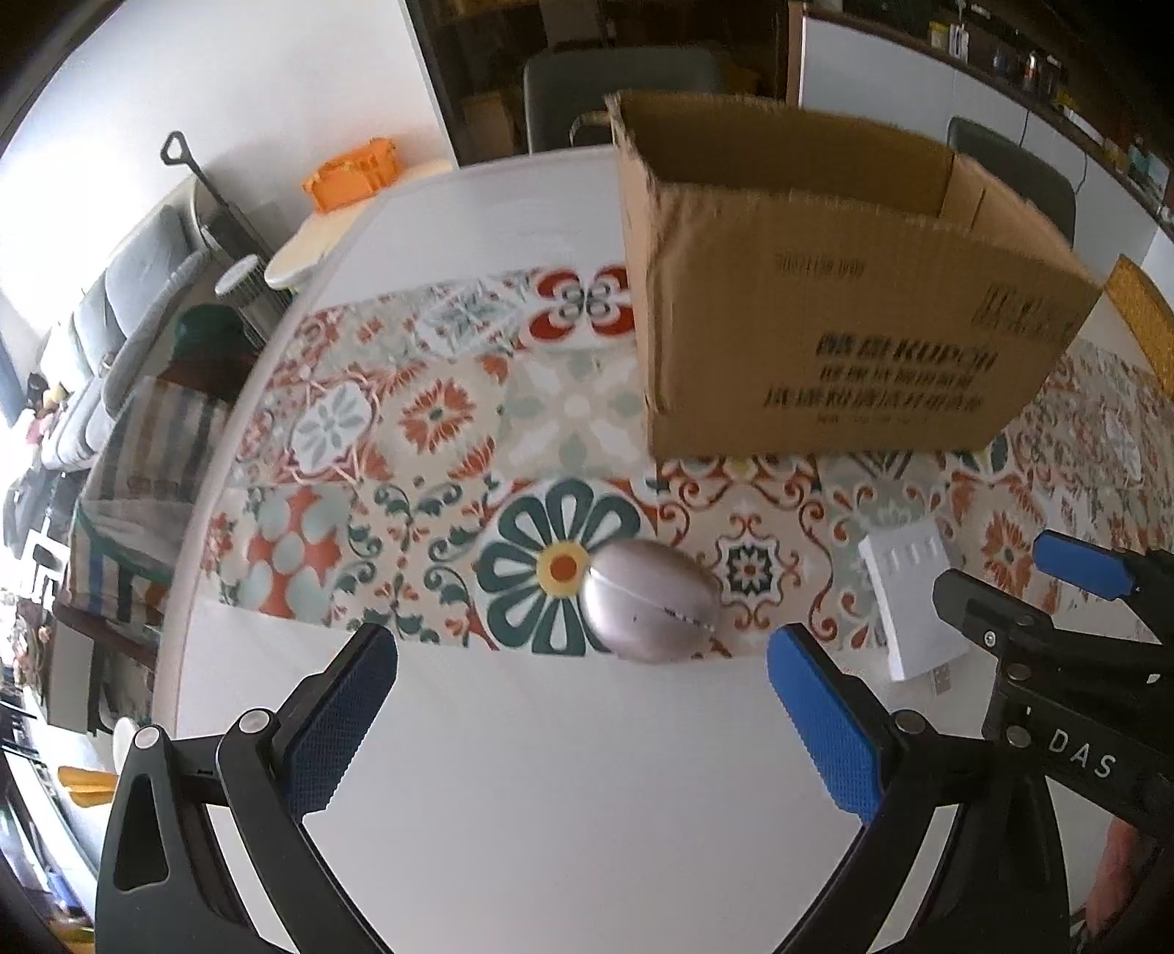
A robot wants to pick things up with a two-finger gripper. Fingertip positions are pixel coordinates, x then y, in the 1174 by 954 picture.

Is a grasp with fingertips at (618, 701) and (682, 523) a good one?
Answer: Yes

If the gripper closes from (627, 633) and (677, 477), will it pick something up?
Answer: No

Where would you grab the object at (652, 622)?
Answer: [[561, 602], [739, 611]]

